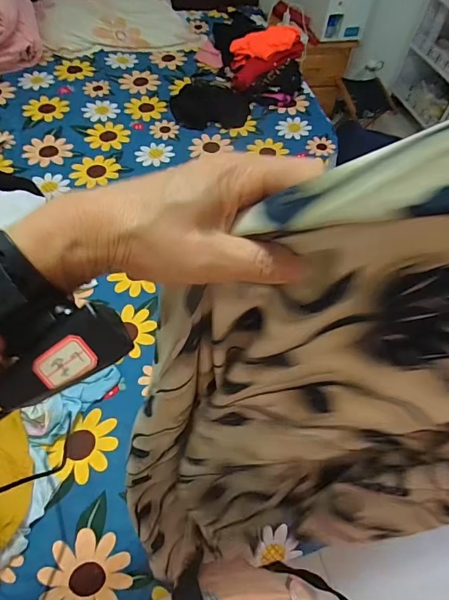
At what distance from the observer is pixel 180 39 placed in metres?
1.881

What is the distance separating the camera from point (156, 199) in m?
0.192

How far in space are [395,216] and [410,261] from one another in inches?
2.12

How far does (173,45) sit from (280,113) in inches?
26.52

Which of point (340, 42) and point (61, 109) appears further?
point (340, 42)

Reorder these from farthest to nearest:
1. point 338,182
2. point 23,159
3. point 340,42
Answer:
point 340,42, point 23,159, point 338,182

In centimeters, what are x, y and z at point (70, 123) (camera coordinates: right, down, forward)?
(-57.1, -65.4, 148.6)

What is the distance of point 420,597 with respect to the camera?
5.581ft

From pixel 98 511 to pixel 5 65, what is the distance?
1.740 metres

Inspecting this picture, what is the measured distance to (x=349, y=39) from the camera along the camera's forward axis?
2.226 meters

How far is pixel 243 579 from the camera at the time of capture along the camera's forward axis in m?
0.465

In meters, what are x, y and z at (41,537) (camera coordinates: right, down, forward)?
(-0.347, 0.450, 0.760)

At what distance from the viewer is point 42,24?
1786 millimetres

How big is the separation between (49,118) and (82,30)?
0.616 meters

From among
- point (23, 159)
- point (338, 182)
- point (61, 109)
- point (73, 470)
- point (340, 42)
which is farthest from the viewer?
point (340, 42)

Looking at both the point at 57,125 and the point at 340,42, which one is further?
the point at 340,42

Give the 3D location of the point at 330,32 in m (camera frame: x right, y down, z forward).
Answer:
(0.573, -1.447, 2.168)

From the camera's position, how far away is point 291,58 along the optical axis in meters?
1.634

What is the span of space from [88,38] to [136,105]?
20.05 inches

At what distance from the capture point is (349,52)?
229.0 cm

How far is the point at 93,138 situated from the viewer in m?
1.456

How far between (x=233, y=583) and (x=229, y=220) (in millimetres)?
438

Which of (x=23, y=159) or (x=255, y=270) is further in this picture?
(x=23, y=159)
